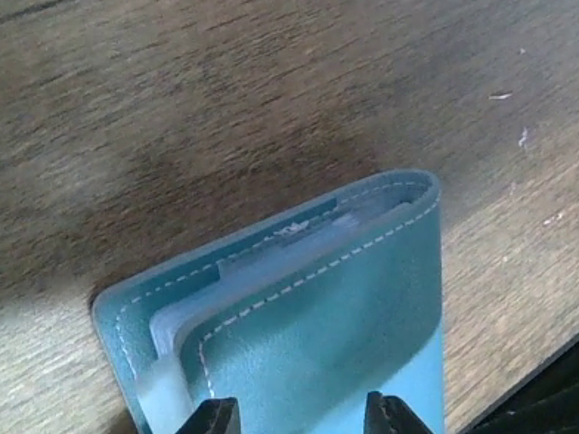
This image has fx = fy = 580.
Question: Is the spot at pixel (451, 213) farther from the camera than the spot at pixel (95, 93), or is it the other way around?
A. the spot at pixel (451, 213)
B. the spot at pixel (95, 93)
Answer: A

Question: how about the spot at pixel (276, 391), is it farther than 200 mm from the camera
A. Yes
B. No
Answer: B

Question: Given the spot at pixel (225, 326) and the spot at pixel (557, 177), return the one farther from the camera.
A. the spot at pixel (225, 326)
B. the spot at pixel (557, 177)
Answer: B

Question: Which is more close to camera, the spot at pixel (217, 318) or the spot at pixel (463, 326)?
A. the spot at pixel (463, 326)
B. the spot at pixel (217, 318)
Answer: B

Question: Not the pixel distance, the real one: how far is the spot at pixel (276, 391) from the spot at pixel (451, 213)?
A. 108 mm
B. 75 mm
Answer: B

